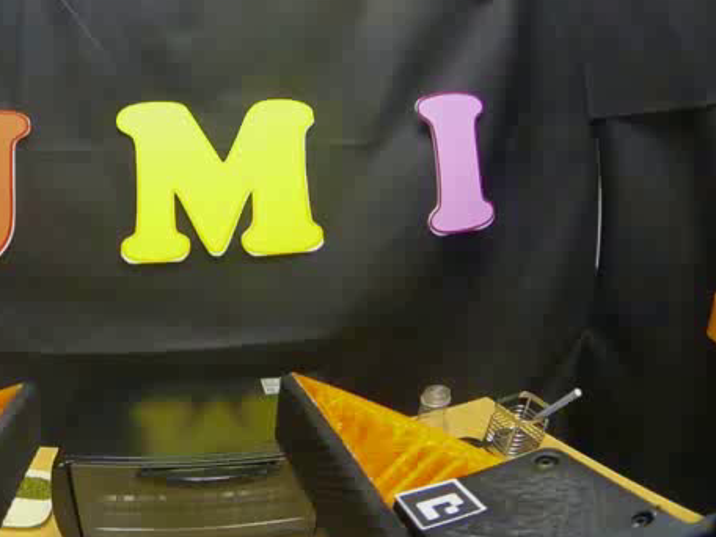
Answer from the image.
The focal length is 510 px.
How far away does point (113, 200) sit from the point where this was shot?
71.9 cm

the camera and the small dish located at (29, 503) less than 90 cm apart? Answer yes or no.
yes

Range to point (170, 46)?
71.3 cm

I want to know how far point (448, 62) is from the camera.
93.5 cm

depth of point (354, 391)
94.3 cm

